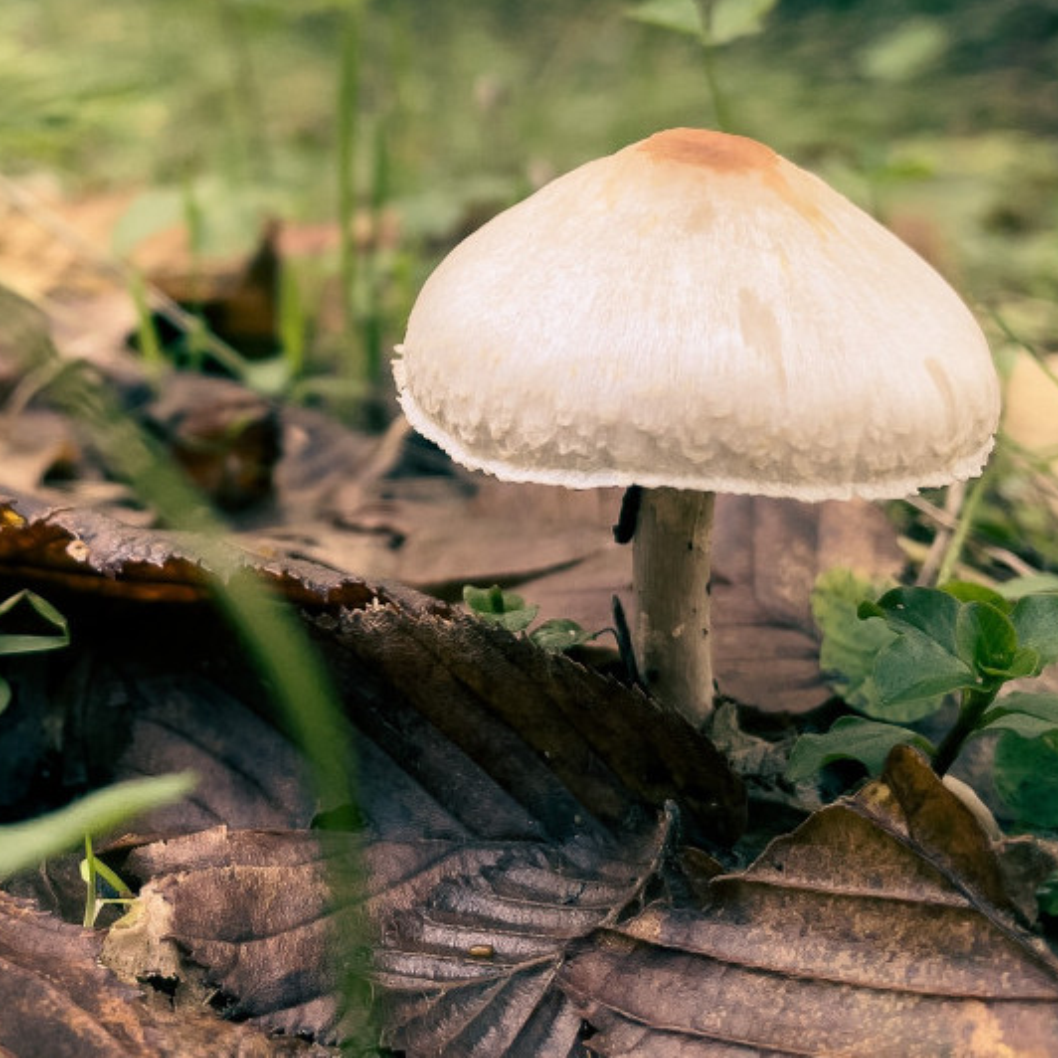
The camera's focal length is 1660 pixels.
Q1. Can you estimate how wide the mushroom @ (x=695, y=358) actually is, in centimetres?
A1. 3.7 centimetres

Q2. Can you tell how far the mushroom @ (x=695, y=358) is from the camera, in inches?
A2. 3.9 inches

